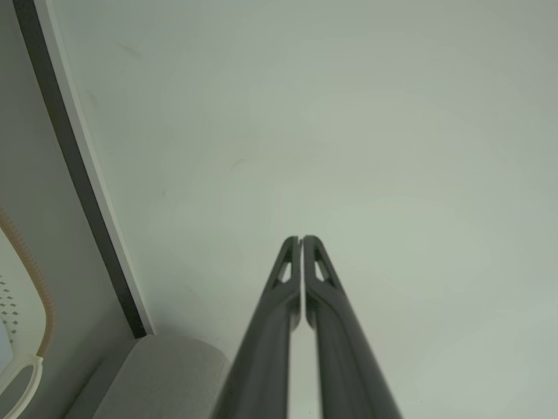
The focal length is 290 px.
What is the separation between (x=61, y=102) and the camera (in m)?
0.56

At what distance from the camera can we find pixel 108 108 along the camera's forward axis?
22.27 inches

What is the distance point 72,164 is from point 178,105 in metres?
0.28

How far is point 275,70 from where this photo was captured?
0.52 m

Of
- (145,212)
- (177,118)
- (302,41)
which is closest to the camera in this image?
(302,41)

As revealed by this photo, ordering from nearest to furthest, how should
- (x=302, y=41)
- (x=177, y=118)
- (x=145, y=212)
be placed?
1. (x=302, y=41)
2. (x=177, y=118)
3. (x=145, y=212)

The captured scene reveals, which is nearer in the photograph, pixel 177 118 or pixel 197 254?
pixel 177 118

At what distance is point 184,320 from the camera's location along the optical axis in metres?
0.81

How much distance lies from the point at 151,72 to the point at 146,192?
247 mm

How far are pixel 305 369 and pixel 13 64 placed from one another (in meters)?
0.98

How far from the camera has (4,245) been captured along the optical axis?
35.5cm

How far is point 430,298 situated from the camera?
0.72 meters

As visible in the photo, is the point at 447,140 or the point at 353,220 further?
the point at 353,220

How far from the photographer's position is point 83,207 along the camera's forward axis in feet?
2.17

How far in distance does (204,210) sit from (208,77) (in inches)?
10.76

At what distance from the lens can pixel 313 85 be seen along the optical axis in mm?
521

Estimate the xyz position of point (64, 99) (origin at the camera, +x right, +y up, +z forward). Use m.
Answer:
(-0.408, 0.209, 0.554)

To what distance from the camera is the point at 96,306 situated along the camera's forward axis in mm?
706

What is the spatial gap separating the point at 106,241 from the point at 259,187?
0.41 m

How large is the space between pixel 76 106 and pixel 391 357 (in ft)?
3.34

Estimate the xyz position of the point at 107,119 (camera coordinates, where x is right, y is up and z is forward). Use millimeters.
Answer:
(-337, 178, 575)

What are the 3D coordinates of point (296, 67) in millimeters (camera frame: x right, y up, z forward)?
(31, 252, 510)
